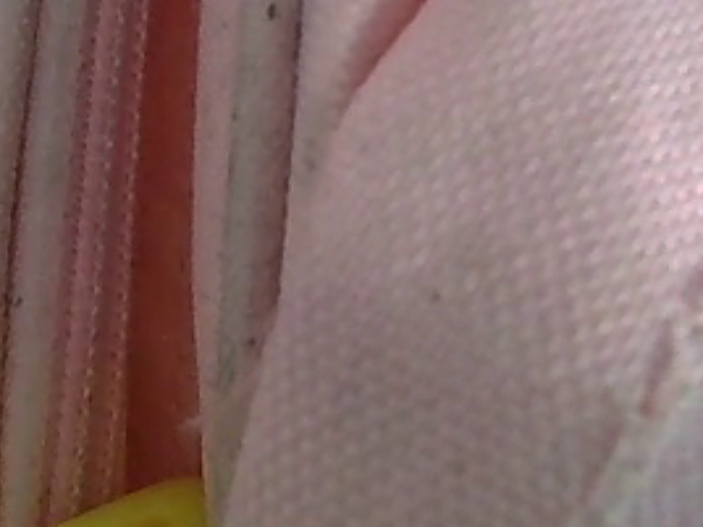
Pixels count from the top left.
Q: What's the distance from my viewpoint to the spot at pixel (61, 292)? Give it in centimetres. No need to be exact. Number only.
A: 9
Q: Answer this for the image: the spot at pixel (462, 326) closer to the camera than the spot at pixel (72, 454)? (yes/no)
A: Yes.
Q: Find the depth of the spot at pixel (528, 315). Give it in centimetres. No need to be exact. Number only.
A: 6
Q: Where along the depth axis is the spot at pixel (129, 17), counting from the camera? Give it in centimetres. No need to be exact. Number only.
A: 9
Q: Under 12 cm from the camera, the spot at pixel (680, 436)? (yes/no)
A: Yes.
